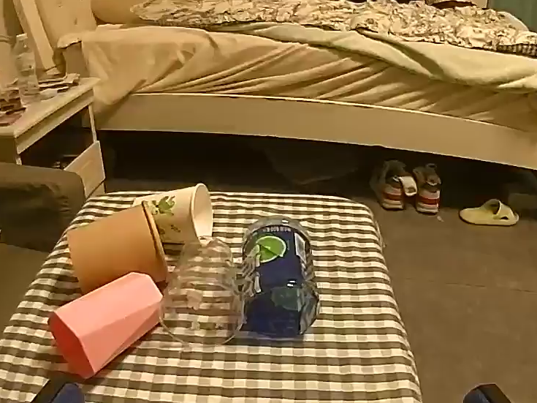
> Which of the pink faceted cup at (107, 322) or the white printed paper cup at (178, 213) has the larger y coordinate if y increases upward in the image?
the white printed paper cup
> Which way should the camera pan to push the white printed paper cup at (178, 213) further from the centre of the view, left or right?
right
